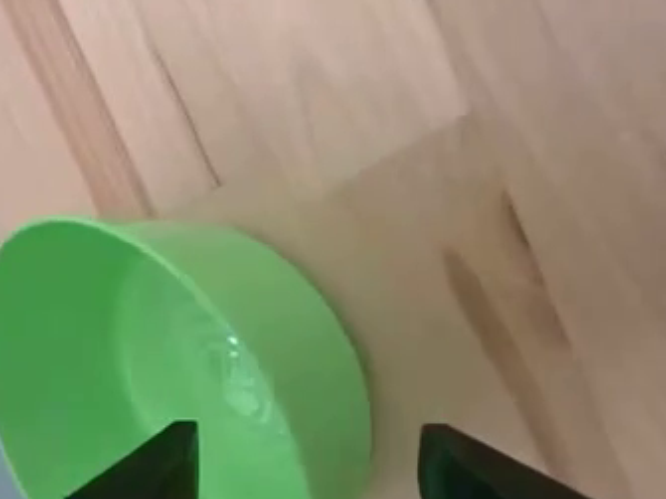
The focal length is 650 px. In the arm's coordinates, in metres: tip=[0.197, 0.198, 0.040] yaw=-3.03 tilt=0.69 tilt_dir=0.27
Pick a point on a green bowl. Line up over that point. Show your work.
Green bowl: pixel (154, 325)
Where the gripper would land: (446, 352)
Gap right in the image ≈ -0.085 m
Gap up in the image ≈ -0.016 m (measured parallel to the ground, though from here the point appears above the landing spot)
Image right, in the arm's axes = (cos(yaw), sin(yaw)) = (cos(-3.03), sin(-3.03)) = (-0.994, -0.111)
Image up, in the arm's axes = (-sin(yaw), cos(yaw)) = (0.111, -0.994)
Move = gap right * image right + gap up * image up = -0.085 * (-0.994, -0.111) + (-0.016) * (0.111, -0.994) = (0.083, 0.025) m
Target = tip + move = (0.197, 0.198) + (0.083, 0.025) = (0.280, 0.223) m
Distance to move = sqrt(0.083^2 + 0.025^2) = 0.087 m
Lined up to begin with (within 0.02 m)? 0.087 >= 0.02, so no
